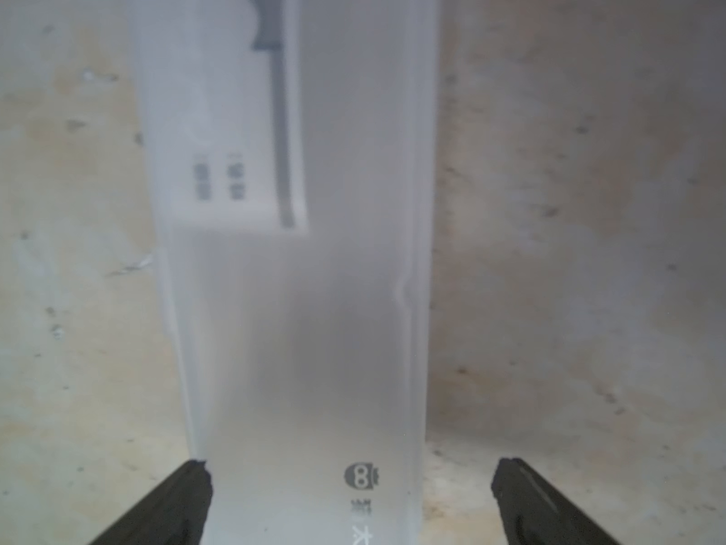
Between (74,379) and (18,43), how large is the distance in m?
0.100

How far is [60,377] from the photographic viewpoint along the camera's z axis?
0.106 metres

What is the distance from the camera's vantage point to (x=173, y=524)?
0.070 m

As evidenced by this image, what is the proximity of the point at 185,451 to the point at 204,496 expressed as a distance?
0.107 feet

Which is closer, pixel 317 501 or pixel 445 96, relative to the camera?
pixel 445 96

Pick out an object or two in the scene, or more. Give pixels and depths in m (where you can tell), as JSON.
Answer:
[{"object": "frosted case", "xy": [300, 306]}, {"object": "counter", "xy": [608, 236], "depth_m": 0.098}]

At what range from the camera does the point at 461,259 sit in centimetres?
9.9

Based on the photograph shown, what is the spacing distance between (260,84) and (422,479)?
135 mm

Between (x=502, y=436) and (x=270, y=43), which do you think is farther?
(x=502, y=436)

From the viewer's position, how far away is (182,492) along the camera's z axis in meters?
0.075

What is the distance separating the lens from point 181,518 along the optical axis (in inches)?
2.88

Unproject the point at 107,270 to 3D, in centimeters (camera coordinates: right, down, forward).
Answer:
(-8.6, -0.1, 10.0)

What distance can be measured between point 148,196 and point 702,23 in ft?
0.543

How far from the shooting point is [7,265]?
0.327ft

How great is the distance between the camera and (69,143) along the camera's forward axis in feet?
0.308

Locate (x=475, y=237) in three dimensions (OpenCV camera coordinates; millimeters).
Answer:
(35, -10, 98)

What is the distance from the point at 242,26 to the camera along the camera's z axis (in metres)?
0.087
